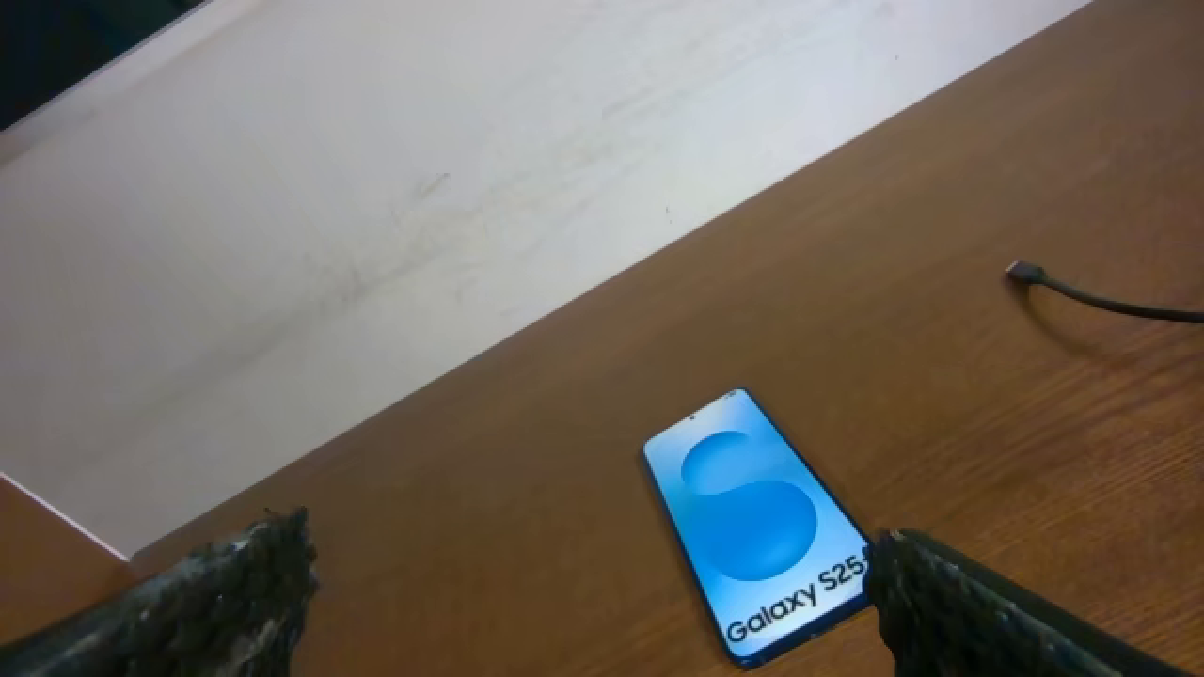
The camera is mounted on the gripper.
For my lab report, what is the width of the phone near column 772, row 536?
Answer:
3.0 in
